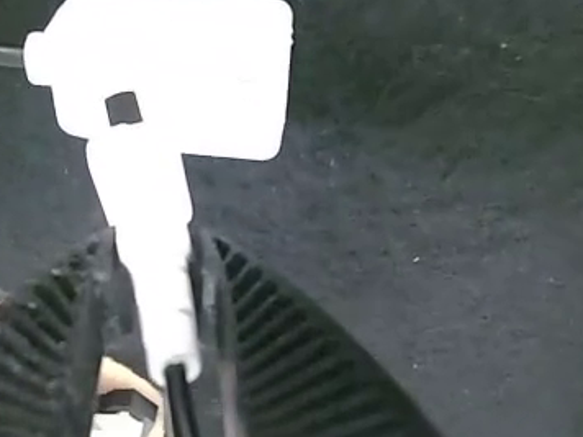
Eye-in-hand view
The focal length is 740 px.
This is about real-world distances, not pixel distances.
- straight-line distance the point at column 40, row 120 to the point at column 323, row 81: 7 cm.
- distance from camera to the plug at pixel column 149, row 226: 13 cm.
- the point at column 356, row 22 distance from lens: 15 cm.
- the white socket at pixel column 180, row 71 depth value: 14 cm.
- the point at column 393, row 393/the point at column 351, row 292 farther from lens: The point at column 351, row 292.
- the point at column 519, row 355 camera distance: 23 cm.
